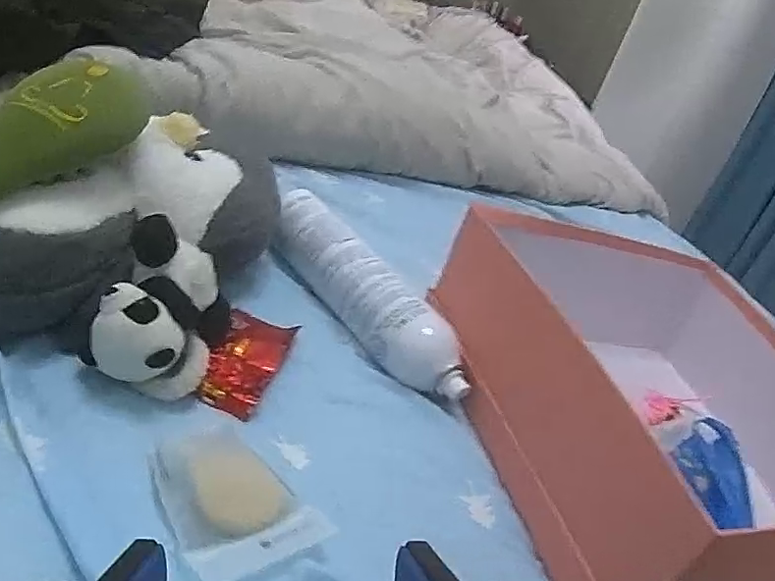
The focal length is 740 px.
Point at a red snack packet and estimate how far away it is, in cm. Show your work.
Pixel: (248, 357)
Edges: (217, 347), (273, 377)
Span in the image = √((273 − 217)² + (377 − 347)²) = 64 px
True span ≈ 4.3 cm
Distance = focal length × true span ÷ span in the image = 740 × 4.3 ÷ 64 = 49.7 cm
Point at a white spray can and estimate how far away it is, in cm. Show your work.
Pixel: (362, 290)
Edges: (345, 324), (396, 273)
Span in the image = √((396 − 345)² + (324 − 273)²) = 72 px
True span ≈ 5.5 cm
Distance = focal length × true span ÷ span in the image = 740 × 5.5 ÷ 72 = 56.5 cm
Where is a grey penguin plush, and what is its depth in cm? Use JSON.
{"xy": [35, 264], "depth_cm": 41.4}
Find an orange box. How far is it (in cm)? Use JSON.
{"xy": [526, 317], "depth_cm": 47.7}
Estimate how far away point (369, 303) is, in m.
0.54
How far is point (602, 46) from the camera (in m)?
1.83
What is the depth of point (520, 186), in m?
0.87
